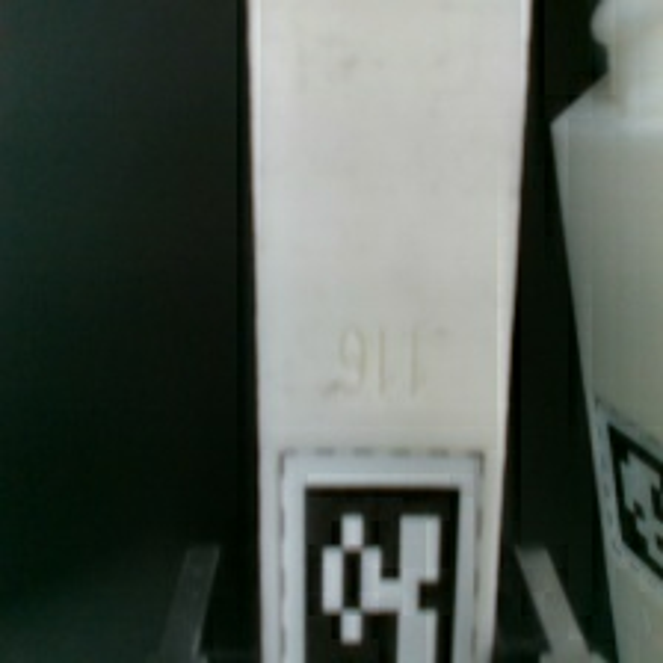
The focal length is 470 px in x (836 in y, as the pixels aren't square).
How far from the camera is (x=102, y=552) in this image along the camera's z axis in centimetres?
8.3

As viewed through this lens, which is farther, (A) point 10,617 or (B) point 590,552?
(B) point 590,552

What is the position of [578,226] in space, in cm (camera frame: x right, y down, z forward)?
(5.0, -1.2, 9.8)

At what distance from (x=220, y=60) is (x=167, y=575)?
0.174ft

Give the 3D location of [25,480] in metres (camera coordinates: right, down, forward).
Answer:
(-0.052, 0.014, 0.078)

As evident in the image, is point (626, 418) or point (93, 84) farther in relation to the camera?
point (626, 418)

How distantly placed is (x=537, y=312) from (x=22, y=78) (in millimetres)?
100

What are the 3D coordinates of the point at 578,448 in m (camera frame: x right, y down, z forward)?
(0.059, 0.017, 0.114)

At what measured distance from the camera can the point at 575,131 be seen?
92 mm

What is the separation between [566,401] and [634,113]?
43mm

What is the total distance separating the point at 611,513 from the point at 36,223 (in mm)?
125

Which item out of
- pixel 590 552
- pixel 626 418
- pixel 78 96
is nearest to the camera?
pixel 78 96

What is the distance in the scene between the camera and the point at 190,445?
85 millimetres

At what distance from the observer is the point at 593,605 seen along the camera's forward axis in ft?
0.407

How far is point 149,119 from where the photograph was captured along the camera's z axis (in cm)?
7.6

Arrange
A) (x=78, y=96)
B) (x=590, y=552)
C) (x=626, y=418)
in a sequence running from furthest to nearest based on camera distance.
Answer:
(x=590, y=552) > (x=626, y=418) > (x=78, y=96)

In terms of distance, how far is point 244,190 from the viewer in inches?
3.22

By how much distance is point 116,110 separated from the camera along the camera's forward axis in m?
0.074

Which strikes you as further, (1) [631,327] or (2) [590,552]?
(2) [590,552]

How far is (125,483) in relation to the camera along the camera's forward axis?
0.083 meters

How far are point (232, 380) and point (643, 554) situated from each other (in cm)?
9.4

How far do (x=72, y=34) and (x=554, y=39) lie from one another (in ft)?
0.291

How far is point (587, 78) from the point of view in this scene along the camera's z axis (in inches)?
3.91
